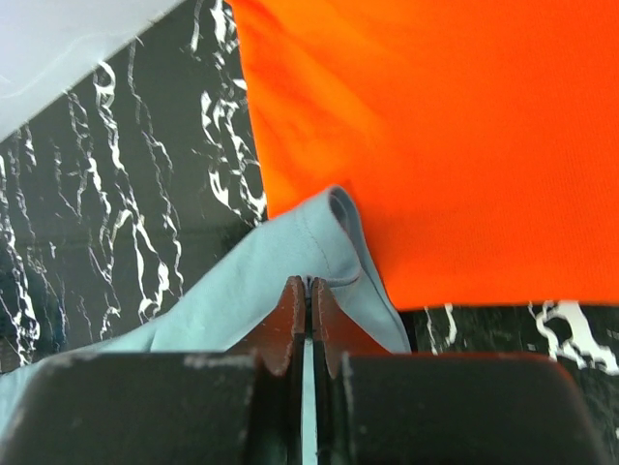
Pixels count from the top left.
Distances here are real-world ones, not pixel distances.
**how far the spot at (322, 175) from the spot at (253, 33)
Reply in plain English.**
About 92 mm, straight-line.

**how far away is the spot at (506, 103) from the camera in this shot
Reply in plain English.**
153 mm from the camera.

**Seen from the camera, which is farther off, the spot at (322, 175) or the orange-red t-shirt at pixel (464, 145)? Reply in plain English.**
The spot at (322, 175).

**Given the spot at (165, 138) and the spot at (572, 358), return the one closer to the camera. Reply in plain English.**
The spot at (572, 358) sits closer.

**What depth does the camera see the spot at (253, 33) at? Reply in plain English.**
Close to 209 mm.

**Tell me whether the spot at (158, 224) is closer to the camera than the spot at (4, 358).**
Yes

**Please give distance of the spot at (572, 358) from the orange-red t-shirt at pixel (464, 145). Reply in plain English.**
Just about 106 mm.

